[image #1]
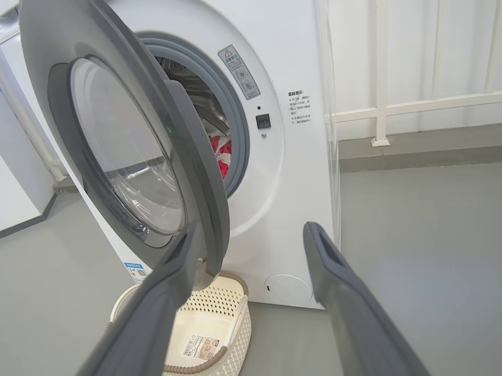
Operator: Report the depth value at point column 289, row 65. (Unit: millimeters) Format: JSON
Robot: {"value_mm": 331}
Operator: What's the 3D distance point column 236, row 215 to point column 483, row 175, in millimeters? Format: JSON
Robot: {"value_mm": 961}
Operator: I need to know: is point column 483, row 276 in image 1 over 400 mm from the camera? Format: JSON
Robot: {"value": true}
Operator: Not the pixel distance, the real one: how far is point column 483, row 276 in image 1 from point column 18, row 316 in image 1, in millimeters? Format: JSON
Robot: {"value_mm": 1288}
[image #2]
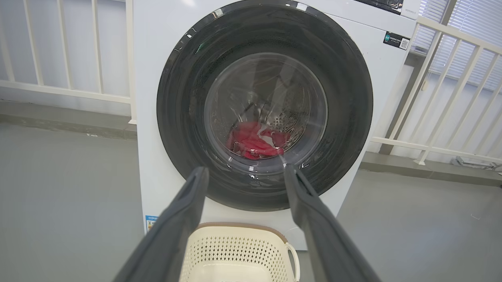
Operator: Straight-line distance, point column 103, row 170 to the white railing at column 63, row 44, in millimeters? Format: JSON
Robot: {"value_mm": 721}
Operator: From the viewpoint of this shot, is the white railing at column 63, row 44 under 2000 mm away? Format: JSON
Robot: {"value": true}
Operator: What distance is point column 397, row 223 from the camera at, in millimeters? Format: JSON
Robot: {"value_mm": 867}
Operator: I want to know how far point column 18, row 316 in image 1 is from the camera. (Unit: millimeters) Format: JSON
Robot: {"value_mm": 768}
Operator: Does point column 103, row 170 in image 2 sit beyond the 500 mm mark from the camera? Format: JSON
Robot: {"value": true}
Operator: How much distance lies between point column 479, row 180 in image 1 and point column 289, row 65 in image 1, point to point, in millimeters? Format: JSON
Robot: {"value_mm": 953}
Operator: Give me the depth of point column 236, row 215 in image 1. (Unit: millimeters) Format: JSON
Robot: {"value_mm": 506}
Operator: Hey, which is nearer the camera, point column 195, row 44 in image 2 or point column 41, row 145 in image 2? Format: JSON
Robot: {"value": "point column 195, row 44 in image 2"}
